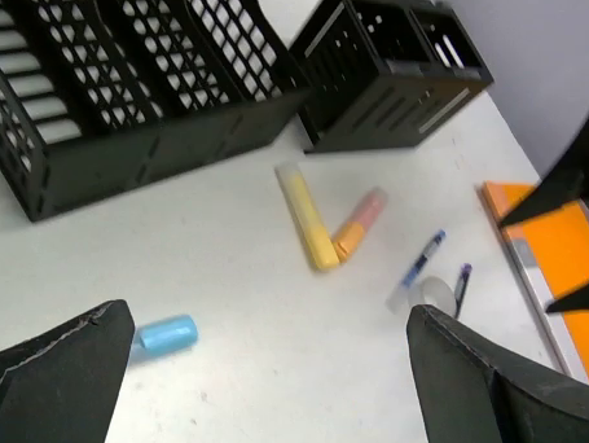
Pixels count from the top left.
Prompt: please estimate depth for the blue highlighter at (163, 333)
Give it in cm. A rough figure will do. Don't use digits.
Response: thirty-six centimetres

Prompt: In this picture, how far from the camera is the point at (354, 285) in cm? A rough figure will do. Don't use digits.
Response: fifty centimetres

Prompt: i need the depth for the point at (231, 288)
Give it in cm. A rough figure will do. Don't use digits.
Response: forty-three centimetres

